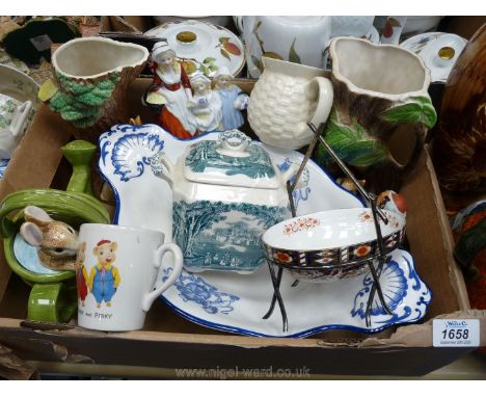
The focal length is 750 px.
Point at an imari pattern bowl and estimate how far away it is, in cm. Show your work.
Pixel: (330, 243)
Edge pixels: (266, 253), (404, 232)
Span in the image = sqrt((404 - 266)^2 + (253 - 232)^2) = 140 px
Real span ≈ 12.9 cm
Depth = focal length * real span / span in the image = 750 * 12.9 / 140 = 69.1 cm
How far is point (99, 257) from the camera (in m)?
0.712
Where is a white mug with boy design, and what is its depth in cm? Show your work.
Pixel: (120, 274)
Edge pixels: (93, 328), (143, 229)
Span in the image = sqrt((143 - 93)^2 + (328 - 229)^2) = 111 px
Real span ≈ 10.6 cm
Depth = focal length * real span / span in the image = 750 * 10.6 / 111 = 71.6 cm
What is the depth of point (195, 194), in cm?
75.6
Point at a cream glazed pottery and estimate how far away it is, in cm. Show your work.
Pixel: (224, 202)
Edge pixels: (222, 269), (225, 131)
Span in the image = sqrt((225 - 222)^2 + (269 - 131)^2) = 138 px
Real span ≈ 14.1 cm
Depth = focal length * real span / span in the image = 750 * 14.1 / 138 = 76.6 cm
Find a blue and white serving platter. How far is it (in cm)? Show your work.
Pixel: (254, 287)
Edge pixels: (99, 165), (413, 321)
Span in the image = sqrt((413 - 99)^2 + (321 - 165)^2) = 351 px
Real span ≈ 37.7 cm
Depth = focal length * real span / span in the image = 750 * 37.7 / 351 = 80.6 cm
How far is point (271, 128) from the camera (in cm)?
81.5
